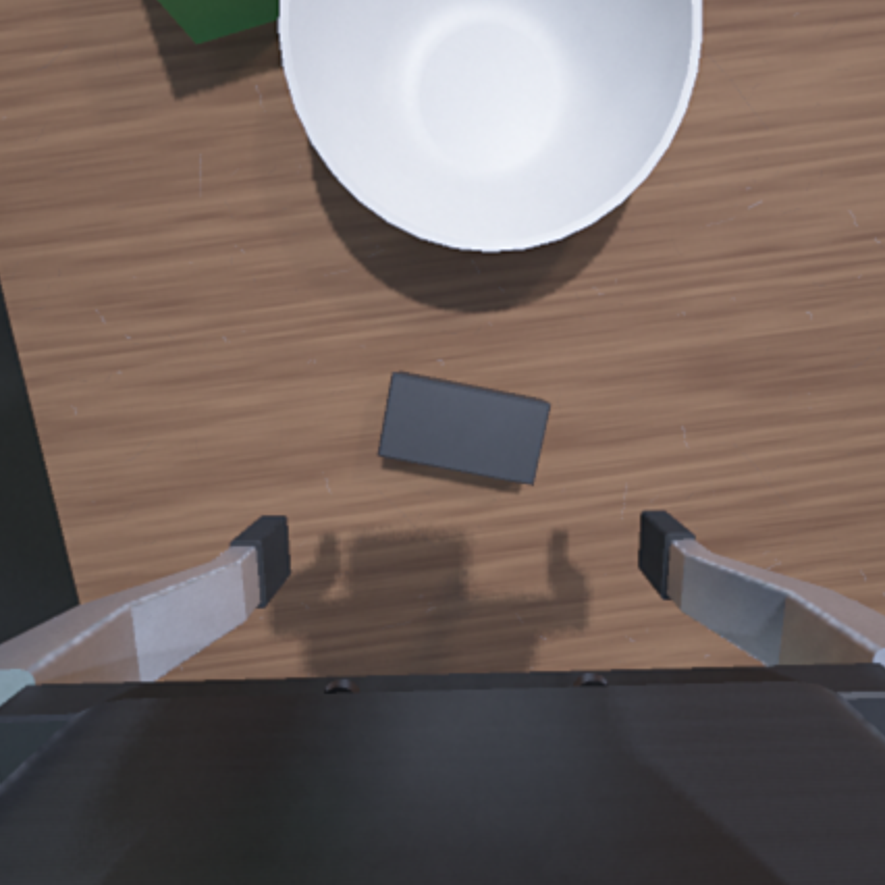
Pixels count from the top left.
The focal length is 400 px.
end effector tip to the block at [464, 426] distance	6cm
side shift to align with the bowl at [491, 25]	1cm to the right
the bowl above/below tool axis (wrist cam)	19cm up
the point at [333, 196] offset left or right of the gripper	6cm to the left
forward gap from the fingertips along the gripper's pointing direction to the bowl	8cm
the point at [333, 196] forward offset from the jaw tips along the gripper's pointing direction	8cm
